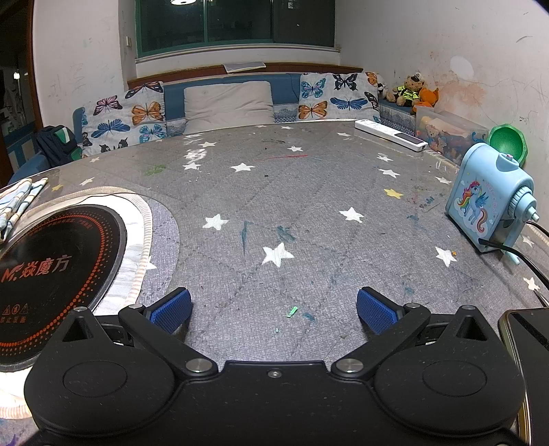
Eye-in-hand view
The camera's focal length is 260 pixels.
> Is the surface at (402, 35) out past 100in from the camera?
no
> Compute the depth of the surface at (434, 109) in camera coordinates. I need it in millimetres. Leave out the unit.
1387
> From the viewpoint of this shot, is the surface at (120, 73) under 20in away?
no
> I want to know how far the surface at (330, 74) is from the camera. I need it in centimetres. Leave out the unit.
158.2
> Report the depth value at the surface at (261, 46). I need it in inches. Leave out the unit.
72.9
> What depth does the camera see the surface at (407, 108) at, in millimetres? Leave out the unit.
1469
